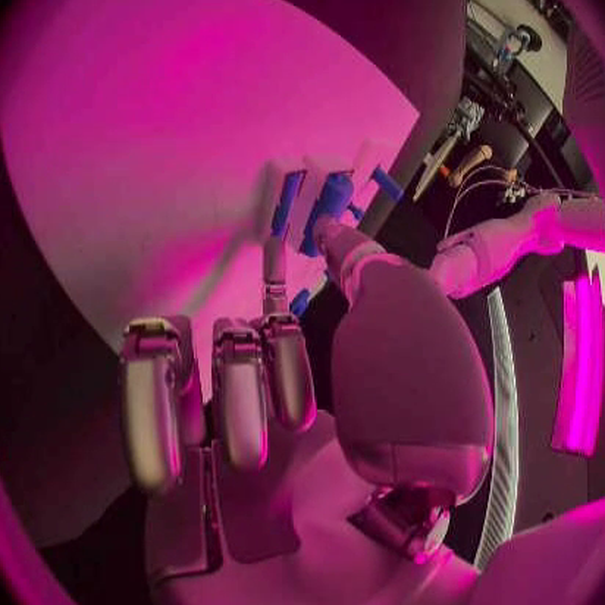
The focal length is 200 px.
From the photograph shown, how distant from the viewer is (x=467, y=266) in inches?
11.71

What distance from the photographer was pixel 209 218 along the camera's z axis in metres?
0.096

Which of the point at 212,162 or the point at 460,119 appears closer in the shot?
the point at 212,162

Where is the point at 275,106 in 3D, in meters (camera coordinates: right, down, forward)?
(-0.014, -0.078, 0.079)

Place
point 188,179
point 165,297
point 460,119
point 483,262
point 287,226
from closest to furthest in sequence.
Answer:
point 188,179, point 165,297, point 287,226, point 483,262, point 460,119

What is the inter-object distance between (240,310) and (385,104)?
219 millimetres

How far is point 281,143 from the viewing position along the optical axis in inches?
3.89

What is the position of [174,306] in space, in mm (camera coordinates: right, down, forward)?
(-83, 2, 113)

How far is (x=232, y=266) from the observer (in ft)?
0.464

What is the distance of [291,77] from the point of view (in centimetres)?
7.2

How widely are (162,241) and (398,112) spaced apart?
24.7 centimetres

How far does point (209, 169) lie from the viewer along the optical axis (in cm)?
7.8

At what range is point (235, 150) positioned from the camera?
0.082 metres

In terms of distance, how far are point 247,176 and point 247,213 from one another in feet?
0.075

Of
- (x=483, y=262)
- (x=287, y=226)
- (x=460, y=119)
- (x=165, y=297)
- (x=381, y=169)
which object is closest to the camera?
(x=165, y=297)

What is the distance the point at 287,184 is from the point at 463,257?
375mm

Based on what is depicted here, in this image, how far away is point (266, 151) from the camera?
0.096m

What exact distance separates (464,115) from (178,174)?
4.786 ft

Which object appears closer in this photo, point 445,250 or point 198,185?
point 198,185

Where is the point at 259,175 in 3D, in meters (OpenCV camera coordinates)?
(-0.026, -0.059, 0.104)

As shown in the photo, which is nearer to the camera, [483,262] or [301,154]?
[301,154]

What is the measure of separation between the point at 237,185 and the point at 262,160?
0.059 ft

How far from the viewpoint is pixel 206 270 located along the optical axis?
0.120 meters
